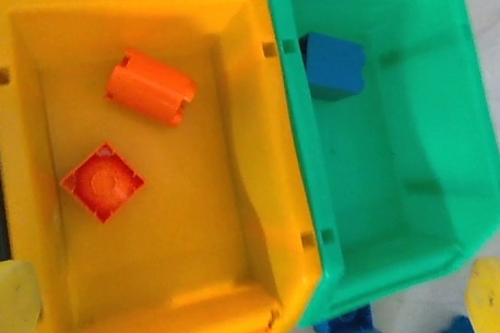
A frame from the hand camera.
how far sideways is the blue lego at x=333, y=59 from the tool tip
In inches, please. right: 2.0 inches
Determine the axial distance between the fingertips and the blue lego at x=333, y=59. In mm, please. 181 millimeters
